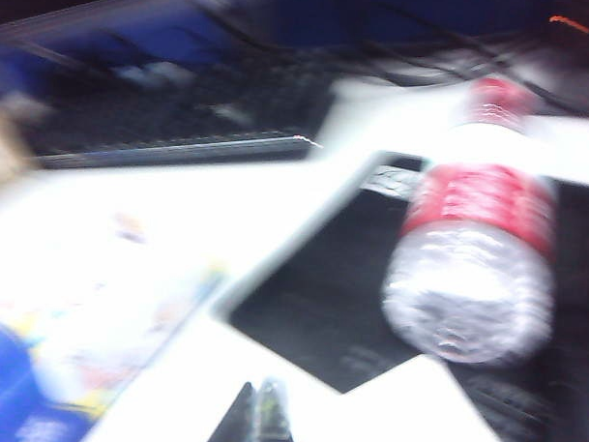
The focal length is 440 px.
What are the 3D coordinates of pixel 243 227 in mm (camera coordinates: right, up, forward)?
(-39, -5, 337)

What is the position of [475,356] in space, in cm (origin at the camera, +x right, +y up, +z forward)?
(8.2, -6.2, 20.1)

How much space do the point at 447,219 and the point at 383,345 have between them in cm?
7.7

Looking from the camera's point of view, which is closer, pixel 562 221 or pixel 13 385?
pixel 13 385

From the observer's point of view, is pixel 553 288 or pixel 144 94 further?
pixel 144 94

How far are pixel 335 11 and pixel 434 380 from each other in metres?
0.456

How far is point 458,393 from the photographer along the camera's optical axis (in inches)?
7.80

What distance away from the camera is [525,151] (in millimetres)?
242

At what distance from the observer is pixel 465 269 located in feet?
0.600

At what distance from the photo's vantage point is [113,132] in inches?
17.89

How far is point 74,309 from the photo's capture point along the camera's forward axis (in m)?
0.217

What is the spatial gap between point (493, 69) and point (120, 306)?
0.397 m

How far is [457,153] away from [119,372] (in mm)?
217

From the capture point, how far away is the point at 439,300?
184mm

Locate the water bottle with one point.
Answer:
(477, 256)

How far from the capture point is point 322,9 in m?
0.526

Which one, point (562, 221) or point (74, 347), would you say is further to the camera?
point (562, 221)

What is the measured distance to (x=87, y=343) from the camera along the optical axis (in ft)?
0.711
